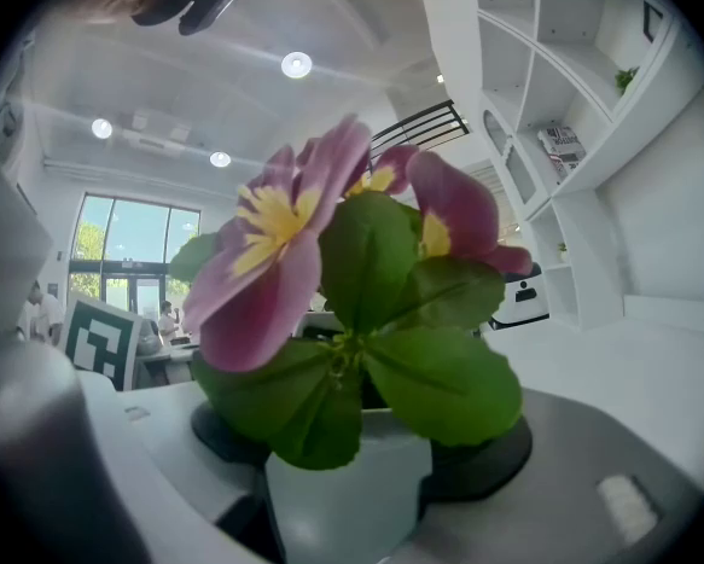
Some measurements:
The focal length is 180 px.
<question>Estimate the distance between the camera and the spot at (250, 122).</question>
<answer>2.81 metres</answer>
<question>Compute the norm of the vector from the spot at (496, 326) to the spot at (250, 122).</question>
<answer>5.19 metres</answer>
<question>What's the camera's distance to the spot at (501, 191)?</question>
<answer>2.32 metres</answer>
<question>Please tell me the depth of the spot at (210, 211) as seen from the camera.</question>
<answer>4.01 metres</answer>
<question>Camera distance of the spot at (224, 195)?</question>
<answer>3.84 metres</answer>
